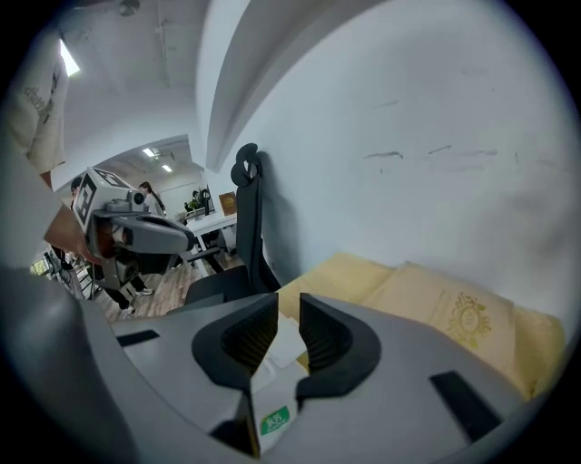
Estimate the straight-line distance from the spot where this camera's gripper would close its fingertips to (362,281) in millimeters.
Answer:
239

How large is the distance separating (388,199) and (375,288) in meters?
0.18

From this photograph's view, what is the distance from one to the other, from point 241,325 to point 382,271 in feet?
1.06

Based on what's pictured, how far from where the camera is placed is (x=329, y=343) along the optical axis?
69mm

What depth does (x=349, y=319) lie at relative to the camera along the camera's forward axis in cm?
6.6

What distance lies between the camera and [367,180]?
0.27 meters

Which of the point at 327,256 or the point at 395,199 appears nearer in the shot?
the point at 395,199

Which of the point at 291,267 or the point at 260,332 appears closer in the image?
the point at 260,332

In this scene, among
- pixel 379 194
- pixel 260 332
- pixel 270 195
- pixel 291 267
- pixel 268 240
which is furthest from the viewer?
pixel 268 240

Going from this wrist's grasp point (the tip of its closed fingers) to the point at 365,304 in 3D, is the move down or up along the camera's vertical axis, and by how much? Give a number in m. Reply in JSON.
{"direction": "down", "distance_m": 0.057}

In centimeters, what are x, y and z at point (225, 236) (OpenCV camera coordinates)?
(-116.5, 14.9, 232.6)

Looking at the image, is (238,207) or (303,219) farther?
(238,207)

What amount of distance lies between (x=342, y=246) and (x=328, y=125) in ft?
1.10

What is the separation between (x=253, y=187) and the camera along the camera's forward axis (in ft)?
1.64

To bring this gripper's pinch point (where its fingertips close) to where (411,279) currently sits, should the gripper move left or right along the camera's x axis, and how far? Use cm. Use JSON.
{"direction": "right", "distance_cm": 21.2}

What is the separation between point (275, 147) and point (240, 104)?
471 millimetres

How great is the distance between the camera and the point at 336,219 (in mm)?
383

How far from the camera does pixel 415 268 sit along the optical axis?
0.649 feet

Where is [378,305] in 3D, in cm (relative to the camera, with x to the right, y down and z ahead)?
(12.5, 11.0, 16.1)

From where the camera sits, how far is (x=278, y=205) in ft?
2.12

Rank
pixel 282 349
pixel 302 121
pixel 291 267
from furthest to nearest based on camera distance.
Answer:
pixel 291 267, pixel 302 121, pixel 282 349

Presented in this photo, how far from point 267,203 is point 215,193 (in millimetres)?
1700

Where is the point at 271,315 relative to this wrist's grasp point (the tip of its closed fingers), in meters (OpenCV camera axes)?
(-0.007, 0.012, -0.014)

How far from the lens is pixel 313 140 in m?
0.34

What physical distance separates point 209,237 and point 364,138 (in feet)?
8.47

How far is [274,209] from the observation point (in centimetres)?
69.2

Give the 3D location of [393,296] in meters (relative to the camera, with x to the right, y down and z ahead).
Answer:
(0.154, 0.102, 0.164)
